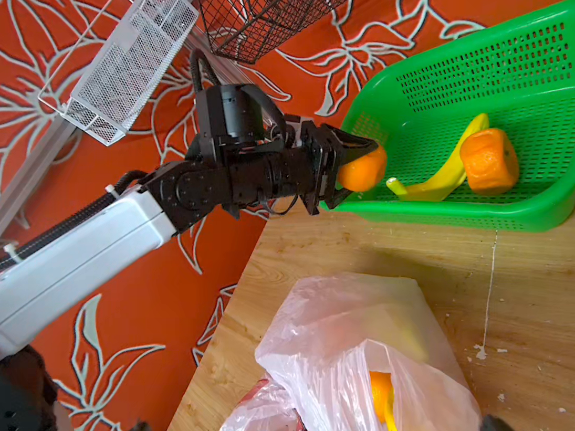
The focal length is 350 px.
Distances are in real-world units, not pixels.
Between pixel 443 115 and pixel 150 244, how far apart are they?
484 millimetres

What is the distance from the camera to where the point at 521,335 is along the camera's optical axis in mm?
332

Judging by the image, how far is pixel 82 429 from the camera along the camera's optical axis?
2.226 feet

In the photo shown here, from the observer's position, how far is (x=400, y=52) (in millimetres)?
588

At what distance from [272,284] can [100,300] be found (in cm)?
32.8

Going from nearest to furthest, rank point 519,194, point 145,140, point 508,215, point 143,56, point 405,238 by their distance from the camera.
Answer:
1. point 508,215
2. point 519,194
3. point 405,238
4. point 143,56
5. point 145,140

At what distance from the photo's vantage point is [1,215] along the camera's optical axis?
2.021ft

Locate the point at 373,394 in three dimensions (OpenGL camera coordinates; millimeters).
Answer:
(49, -96, -192)

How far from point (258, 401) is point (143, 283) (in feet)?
1.521

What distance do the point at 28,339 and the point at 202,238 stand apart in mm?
515

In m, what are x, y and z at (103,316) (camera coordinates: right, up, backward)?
(-0.351, -0.184, -0.704)

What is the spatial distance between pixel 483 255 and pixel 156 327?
64.5 centimetres

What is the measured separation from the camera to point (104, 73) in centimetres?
57.4

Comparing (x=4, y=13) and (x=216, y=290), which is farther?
(x=216, y=290)

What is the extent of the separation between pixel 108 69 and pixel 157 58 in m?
0.086

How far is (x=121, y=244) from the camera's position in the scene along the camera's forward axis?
0.328m

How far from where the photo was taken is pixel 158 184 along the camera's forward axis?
0.342 m

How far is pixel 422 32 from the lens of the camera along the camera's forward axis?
1.776 feet

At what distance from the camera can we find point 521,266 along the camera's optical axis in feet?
1.201

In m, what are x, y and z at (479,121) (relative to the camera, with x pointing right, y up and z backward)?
(0.254, 0.116, -0.451)

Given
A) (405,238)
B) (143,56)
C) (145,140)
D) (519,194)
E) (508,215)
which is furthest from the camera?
(145,140)

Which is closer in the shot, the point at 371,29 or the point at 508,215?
the point at 508,215

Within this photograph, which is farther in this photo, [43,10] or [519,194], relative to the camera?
[43,10]
